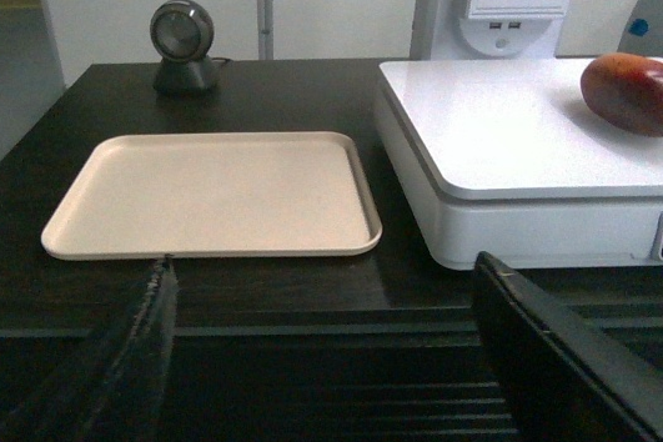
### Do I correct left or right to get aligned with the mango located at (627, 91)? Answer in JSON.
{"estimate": "right"}

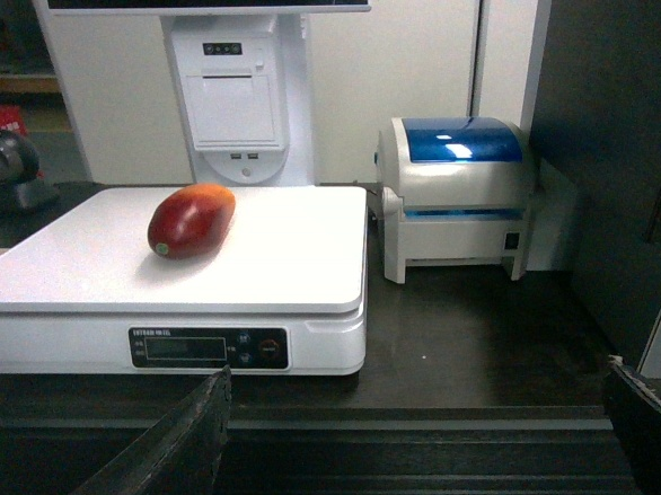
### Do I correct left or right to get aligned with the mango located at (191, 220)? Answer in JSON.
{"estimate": "left"}

